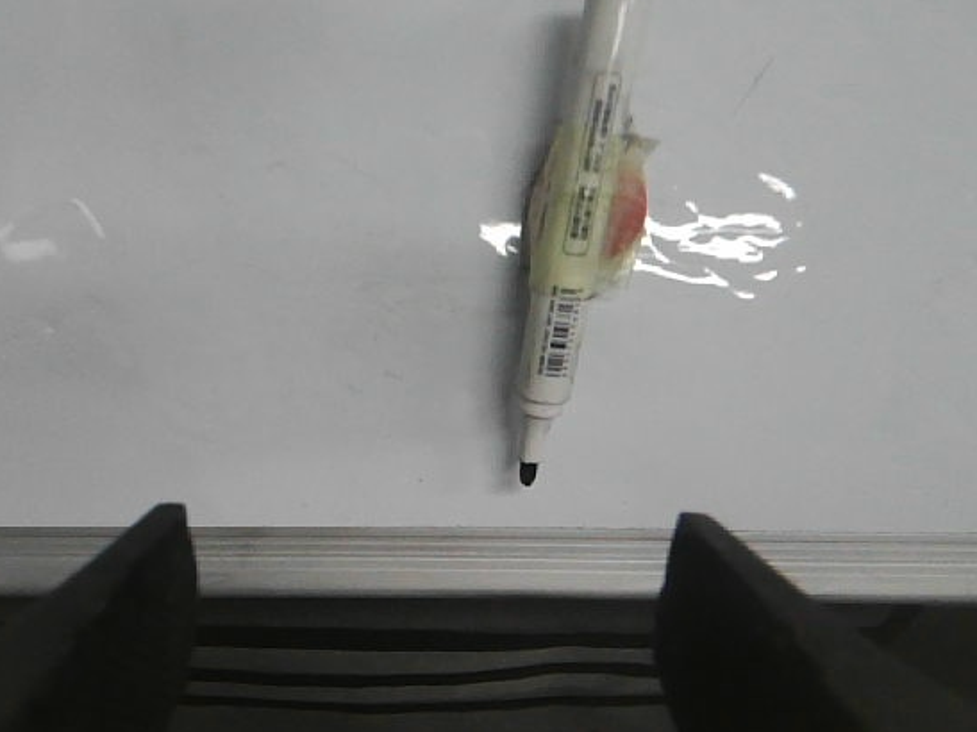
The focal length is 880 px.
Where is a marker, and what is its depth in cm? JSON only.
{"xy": [590, 202], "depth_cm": 21.4}
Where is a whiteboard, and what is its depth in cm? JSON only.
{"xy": [197, 177], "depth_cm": 23.3}
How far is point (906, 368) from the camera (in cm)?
24.7
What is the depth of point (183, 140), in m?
0.23
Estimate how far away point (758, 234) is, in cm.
23.9
